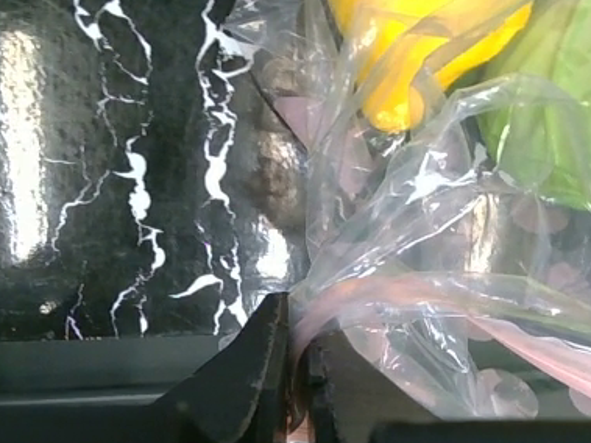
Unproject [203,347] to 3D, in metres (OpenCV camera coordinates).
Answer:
(-0.043, 0.059, 0.286)

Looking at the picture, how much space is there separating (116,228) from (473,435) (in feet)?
0.796

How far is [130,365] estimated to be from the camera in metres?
0.281

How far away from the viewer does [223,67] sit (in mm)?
253

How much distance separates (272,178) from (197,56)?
0.060 meters

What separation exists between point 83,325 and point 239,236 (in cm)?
8.0

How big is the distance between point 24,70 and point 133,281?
97 mm

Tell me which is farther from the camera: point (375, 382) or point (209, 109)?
point (209, 109)

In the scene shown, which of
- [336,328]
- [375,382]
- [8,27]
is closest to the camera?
[375,382]

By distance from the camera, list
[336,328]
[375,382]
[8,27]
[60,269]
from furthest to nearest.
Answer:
[60,269] > [8,27] > [336,328] > [375,382]

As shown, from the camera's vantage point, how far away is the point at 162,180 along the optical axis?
0.856 feet

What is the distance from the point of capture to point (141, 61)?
246mm

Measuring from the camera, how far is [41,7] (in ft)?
0.766

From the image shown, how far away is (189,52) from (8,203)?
0.317 feet

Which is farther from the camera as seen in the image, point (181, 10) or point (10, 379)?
point (10, 379)

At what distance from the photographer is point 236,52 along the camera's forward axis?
0.829 ft

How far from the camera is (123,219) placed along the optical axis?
0.262 m

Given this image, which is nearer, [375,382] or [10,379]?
[375,382]

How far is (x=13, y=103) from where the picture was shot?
0.240 m

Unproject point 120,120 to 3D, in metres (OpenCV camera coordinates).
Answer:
(-0.071, -0.041, 0.251)

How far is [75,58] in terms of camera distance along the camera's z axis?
241 millimetres

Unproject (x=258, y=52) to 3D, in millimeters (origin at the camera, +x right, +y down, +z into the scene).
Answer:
(-15, -70, 254)

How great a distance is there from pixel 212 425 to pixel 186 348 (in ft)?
0.719
